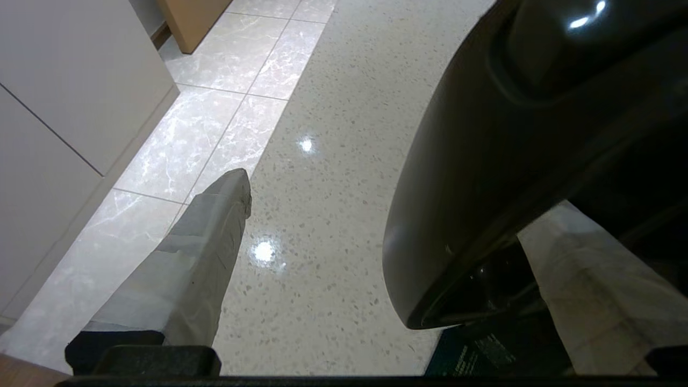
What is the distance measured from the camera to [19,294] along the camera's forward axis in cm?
107.1

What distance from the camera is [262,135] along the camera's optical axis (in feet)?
4.79

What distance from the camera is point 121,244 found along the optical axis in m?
1.20

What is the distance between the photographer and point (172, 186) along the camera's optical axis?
133.3 cm

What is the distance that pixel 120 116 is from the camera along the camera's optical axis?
1310mm

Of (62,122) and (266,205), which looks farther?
(62,122)

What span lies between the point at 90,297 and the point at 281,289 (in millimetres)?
1180

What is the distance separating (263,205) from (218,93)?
150.7 cm

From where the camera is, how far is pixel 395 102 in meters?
0.34

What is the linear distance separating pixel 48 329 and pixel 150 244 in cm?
36.9

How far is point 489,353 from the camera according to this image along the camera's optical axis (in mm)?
219

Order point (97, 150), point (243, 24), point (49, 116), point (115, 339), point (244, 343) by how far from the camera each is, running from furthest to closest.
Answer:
point (243, 24) → point (97, 150) → point (49, 116) → point (244, 343) → point (115, 339)

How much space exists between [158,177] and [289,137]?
123.7 centimetres

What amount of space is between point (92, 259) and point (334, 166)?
4.075 feet

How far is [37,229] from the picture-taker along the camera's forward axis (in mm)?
1086

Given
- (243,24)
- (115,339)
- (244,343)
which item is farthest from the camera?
(243,24)

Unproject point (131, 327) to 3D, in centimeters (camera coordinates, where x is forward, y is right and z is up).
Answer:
(6.9, -4.3, -2.6)

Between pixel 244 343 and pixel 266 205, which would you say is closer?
pixel 244 343

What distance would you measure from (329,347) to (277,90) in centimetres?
153.4

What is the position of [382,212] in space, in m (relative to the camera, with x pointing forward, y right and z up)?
(0.279, 0.029, -0.012)

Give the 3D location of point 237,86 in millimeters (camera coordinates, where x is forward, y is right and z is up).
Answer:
(1634, -510, 526)

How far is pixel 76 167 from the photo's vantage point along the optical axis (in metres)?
1.18

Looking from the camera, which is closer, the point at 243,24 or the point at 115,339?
the point at 115,339
